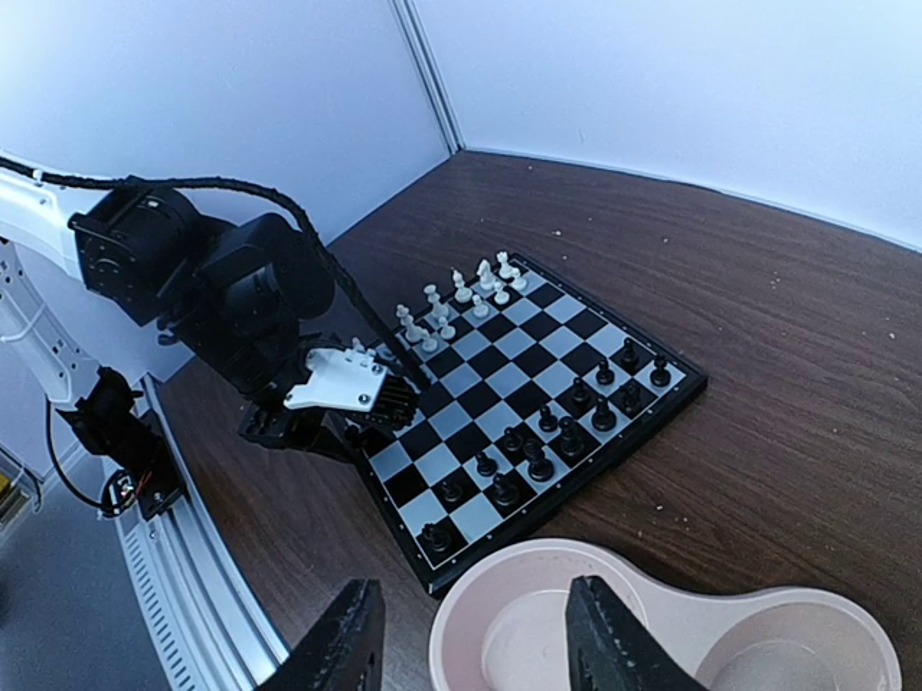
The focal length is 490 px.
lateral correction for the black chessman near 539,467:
right by 5 centimetres
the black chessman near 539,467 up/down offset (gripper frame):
down by 14 centimetres
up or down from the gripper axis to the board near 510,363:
down
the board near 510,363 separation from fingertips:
36 centimetres
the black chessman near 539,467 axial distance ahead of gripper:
23 centimetres
